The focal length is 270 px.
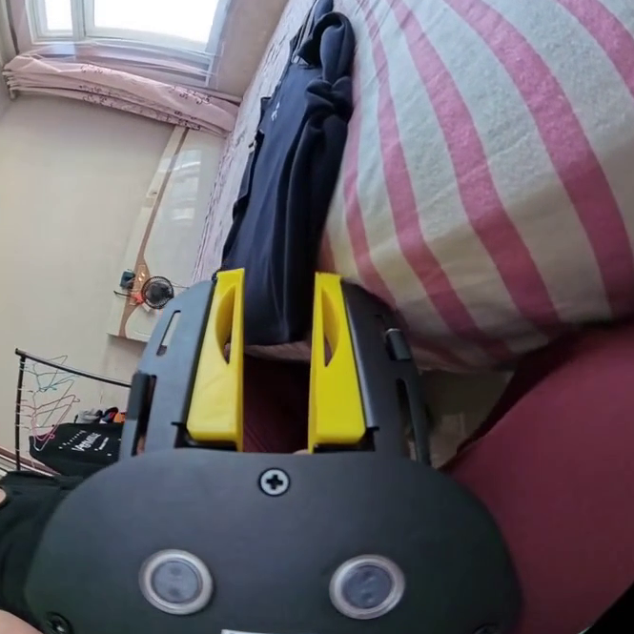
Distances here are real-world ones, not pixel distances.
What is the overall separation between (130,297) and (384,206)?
8.035 ft

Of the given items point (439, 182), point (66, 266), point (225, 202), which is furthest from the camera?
point (66, 266)

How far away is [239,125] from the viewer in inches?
72.05

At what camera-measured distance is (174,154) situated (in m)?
2.246

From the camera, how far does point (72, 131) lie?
1659 mm

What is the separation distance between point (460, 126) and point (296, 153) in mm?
143

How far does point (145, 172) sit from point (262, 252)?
2800mm

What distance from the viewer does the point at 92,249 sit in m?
1.853

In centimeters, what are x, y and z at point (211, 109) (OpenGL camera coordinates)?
(-106.0, 216.3, -209.9)

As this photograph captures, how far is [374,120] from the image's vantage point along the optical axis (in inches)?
6.35

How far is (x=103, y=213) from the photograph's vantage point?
1.912 meters

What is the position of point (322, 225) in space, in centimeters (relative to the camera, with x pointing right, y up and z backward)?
(0.6, 7.5, -21.4)

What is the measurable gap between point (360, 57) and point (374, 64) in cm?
5.4

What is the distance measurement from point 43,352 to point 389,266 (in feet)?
9.367

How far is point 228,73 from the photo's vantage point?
1.881 meters

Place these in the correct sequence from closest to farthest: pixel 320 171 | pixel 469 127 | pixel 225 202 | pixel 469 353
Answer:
pixel 469 127
pixel 469 353
pixel 320 171
pixel 225 202

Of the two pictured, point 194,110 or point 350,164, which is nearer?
point 350,164

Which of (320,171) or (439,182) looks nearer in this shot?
(439,182)

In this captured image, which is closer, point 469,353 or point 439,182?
point 439,182

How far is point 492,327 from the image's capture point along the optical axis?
5.36 inches

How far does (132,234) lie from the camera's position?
2020 millimetres

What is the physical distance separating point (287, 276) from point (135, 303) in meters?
2.309

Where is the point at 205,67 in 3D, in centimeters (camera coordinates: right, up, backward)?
(-108.8, 258.6, -182.7)
